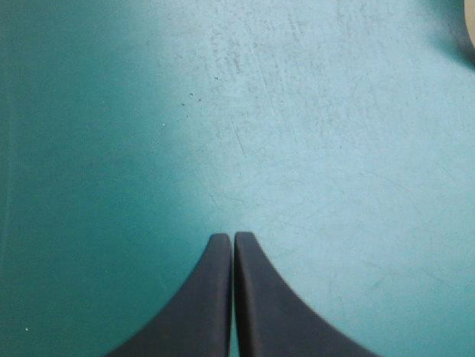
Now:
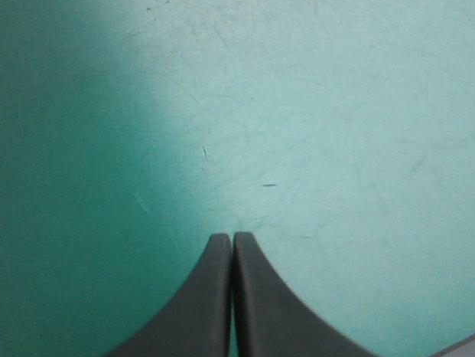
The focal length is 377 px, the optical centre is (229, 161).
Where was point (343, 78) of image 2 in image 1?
[333, 197]
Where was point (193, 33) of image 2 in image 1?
[217, 135]
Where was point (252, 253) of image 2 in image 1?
on the gripper
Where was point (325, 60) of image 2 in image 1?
[321, 178]
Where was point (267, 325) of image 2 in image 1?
on the gripper
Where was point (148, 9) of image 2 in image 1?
[183, 105]
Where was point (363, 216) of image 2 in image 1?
hidden
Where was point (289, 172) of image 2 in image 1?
hidden
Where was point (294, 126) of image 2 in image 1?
[286, 233]
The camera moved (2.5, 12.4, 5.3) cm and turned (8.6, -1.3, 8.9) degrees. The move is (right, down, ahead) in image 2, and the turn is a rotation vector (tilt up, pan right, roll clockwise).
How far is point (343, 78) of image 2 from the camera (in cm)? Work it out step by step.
In image 1: (333, 197)
Lens distortion: small
Corrected for the turn = (333, 197) rotated by (-8.6, 1.3, -8.9) degrees = (354, 238)
Shift in y = 238 - 78 = 160 px
Pixels from centre = 238 - 161 = 77 px
Depth = (focal length * move down - pixels from centre * move ahead) / shift = (377 * 12.4 - 77 * 5.3) / 160 = (4674.8 - 408.1) / 160 = 4266.7 / 160 = 26.7 cm
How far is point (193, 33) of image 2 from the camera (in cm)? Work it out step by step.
In image 1: (217, 135)
Lens distortion: small
Corrected for the turn = (217, 135) rotated by (-8.6, 1.3, -8.9) degrees = (226, 193)
Shift in y = 193 - 33 = 160 px
Pixels from centre = 193 - 161 = 32 px
Depth = (focal length * move down - pixels from centre * move ahead) / shift = (377 * 12.4 - 32 * 5.3) / 160 = (4674.8 - 169.6) / 160 = 4505.2 / 160 = 28.2 cm
